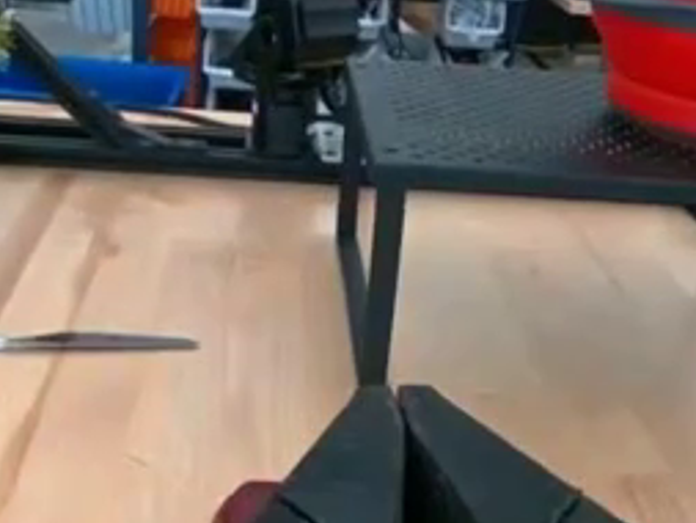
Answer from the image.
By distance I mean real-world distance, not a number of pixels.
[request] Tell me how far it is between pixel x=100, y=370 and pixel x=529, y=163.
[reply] 26.1 cm
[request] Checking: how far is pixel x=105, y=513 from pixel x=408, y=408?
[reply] 33.5 cm
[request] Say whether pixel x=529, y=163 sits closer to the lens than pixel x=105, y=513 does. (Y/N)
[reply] N
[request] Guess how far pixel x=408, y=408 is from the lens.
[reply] 9.7 cm
